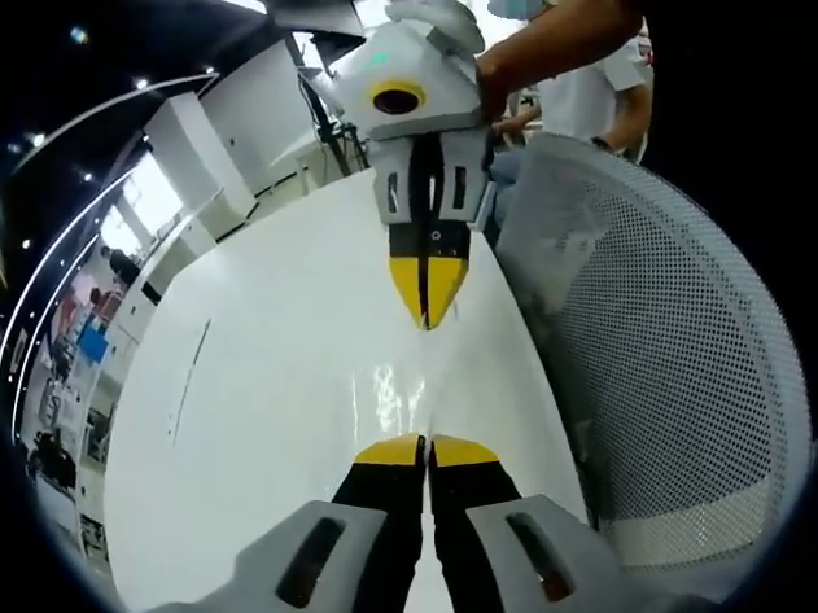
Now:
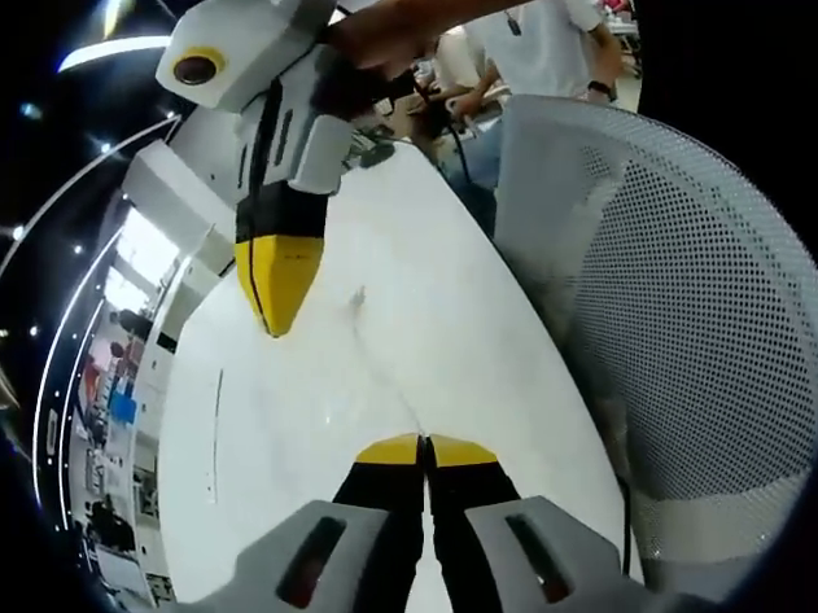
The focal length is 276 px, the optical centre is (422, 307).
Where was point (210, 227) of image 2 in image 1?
[219, 191]
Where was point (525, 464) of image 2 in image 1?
[494, 448]
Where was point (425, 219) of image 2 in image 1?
hidden
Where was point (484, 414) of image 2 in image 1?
[463, 397]
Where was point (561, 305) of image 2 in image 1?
[547, 316]
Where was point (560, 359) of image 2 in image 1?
[538, 361]
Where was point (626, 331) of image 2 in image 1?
[600, 344]
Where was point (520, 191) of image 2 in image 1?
[529, 214]
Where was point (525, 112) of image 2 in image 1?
[549, 148]
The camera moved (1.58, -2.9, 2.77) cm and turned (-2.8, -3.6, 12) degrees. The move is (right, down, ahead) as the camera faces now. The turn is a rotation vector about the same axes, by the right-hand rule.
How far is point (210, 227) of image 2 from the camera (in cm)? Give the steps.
Match in image 1: (219, 191)
Lens distortion: too large to triangulate
Estimated depth ≈ 284.2 cm
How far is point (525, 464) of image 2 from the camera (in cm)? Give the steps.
Match in image 1: (494, 448)
Lens distortion: too large to triangulate
Estimated depth ≈ 17.7 cm
